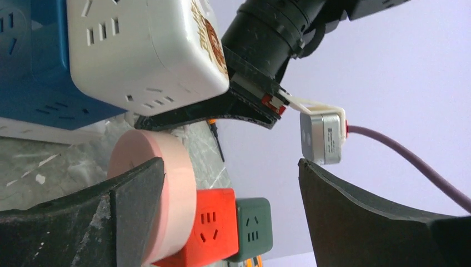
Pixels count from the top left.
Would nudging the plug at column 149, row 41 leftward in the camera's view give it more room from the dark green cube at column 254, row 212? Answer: yes
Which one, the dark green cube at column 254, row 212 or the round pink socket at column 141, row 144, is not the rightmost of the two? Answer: the round pink socket
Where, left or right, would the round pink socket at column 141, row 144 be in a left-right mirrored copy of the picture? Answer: right
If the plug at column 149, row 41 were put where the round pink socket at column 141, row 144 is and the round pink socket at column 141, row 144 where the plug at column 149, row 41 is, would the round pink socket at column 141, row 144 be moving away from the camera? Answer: no
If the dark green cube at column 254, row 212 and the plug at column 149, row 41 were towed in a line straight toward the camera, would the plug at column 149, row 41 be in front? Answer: yes
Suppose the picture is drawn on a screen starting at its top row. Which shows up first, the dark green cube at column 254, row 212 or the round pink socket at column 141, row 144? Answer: the round pink socket
